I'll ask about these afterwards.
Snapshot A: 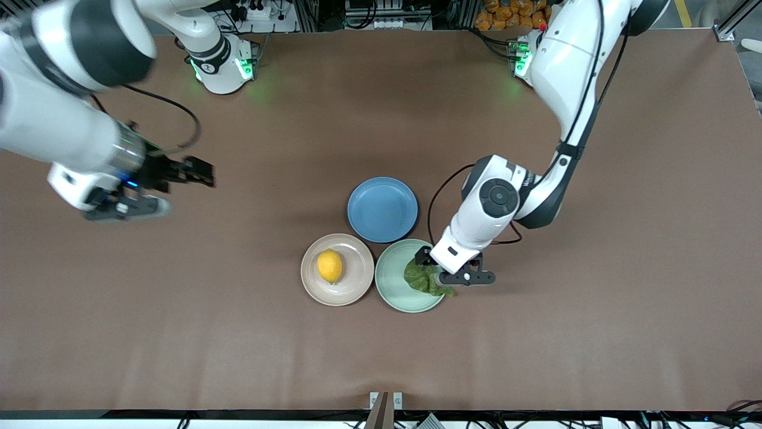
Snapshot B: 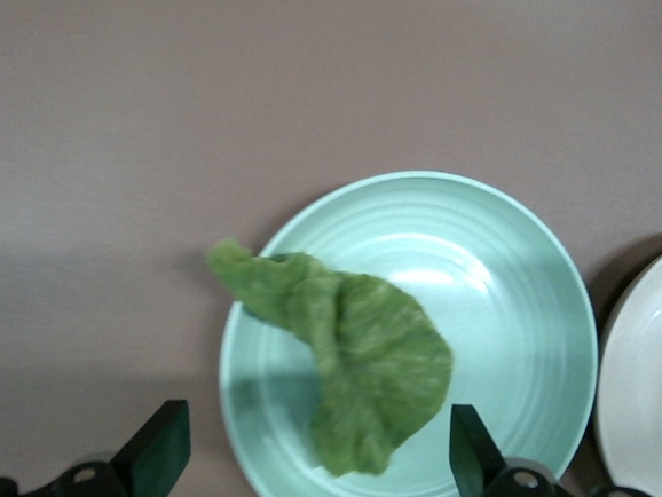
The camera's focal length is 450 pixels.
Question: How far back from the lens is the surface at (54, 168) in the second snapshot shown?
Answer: 22.3 centimeters

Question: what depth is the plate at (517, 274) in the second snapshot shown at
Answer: 23.7 centimeters

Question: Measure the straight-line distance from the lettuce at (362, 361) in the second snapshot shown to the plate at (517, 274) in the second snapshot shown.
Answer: 9.6 centimeters

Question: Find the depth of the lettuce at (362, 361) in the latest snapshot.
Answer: 22.3 centimeters

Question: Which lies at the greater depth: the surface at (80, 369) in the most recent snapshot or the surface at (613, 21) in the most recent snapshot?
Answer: the surface at (613, 21) in the most recent snapshot

